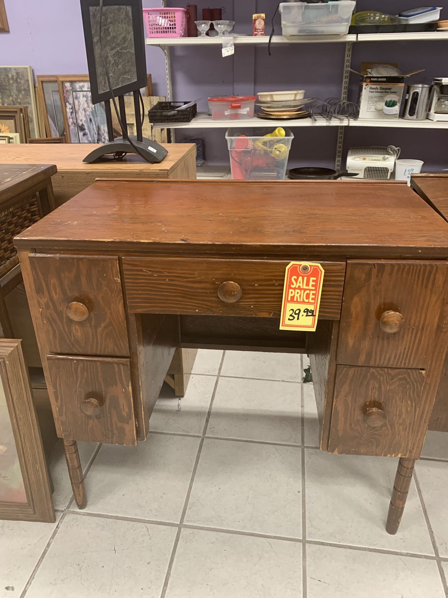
the handy steamer box at (380, 92) distance from lens:
2.9 metres
closer to viewer the cast iron skillet at (317, 173) vs the red and yellow price tag at (301, 296):
The red and yellow price tag
the plastic bin lid at (231, 98) depth (from camera):
3.0 metres
the dark woven basket at (168, 107) z-depth:
3.0 metres
measured depth of the clear plastic storage bin at (259, 153):
2.8 metres
Euclidean distance the plastic bin lid at (231, 98) to the dark woven basket at (168, 107):
0.3 metres
the cast iron skillet at (317, 173) distance from the red and yellow price tag at (301, 296):
1.7 metres
range delta the spot at pixel (173, 30) minus the spot at pixel (181, 266):
1.4 metres
